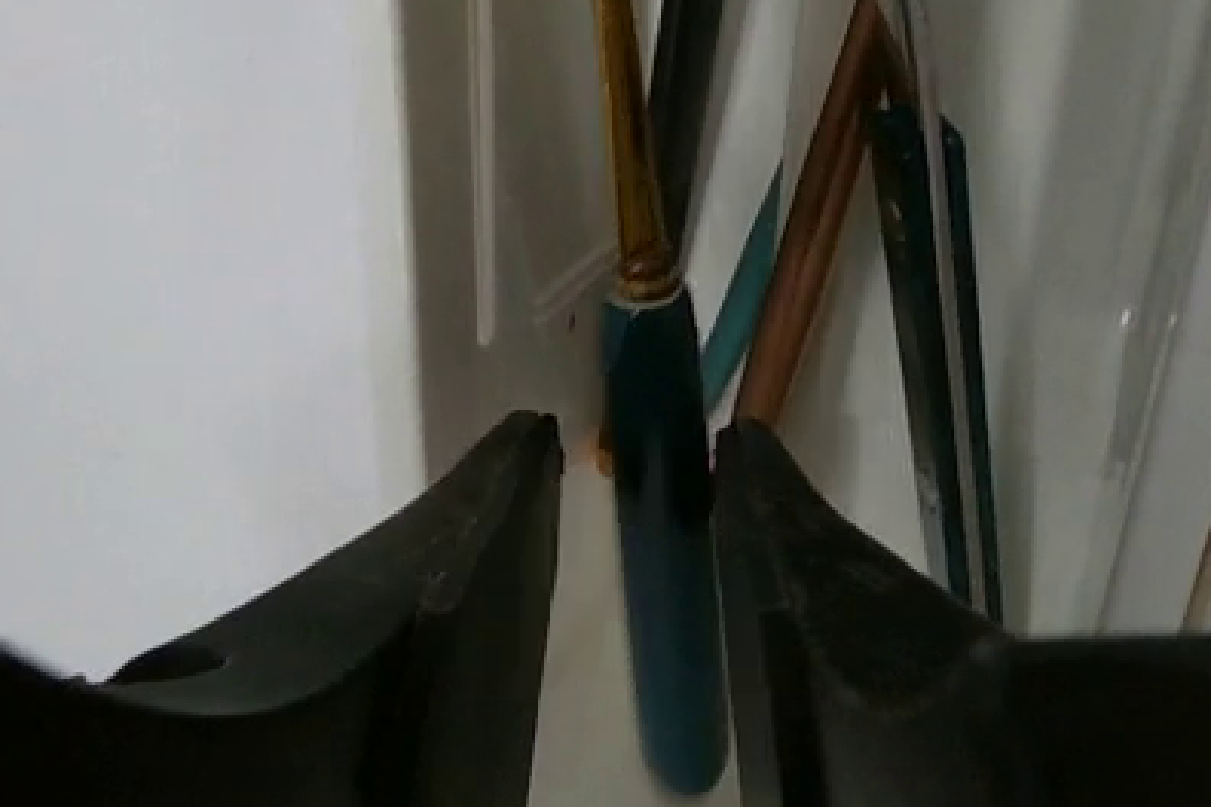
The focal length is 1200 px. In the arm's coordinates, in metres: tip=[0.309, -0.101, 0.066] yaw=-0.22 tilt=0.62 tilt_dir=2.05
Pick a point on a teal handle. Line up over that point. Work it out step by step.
Teal handle: pixel (677, 554)
Where the gripper would land: (747, 307)
Gap right in the picture ≈ 0.012 m (measured in the arm's xy plane; from this camera angle, the point appears left of the landing spot)
Gap up in the picture ≈ -0.008 m
Picture right, in the arm's axes = (cos(yaw), sin(yaw)) = (cos(-0.22), sin(-0.22)) = (0.976, -0.218)
Picture up, in the arm's axes = (-sin(yaw), cos(yaw)) = (0.218, 0.976)
Move = gap right * picture right + gap up * picture up = 0.012 * (0.976, -0.218) + (-0.008) * (0.218, 0.976) = (0.010, -0.010) m
Target = tip + move = (0.309, -0.101) + (0.010, -0.010) = (0.319, -0.111) m
Distance to move = sqrt(0.010^2 + (-0.010)^2) = 0.014 m
Lined up before moving (within 0.02 m)? 0.014 < 0.02, so yes
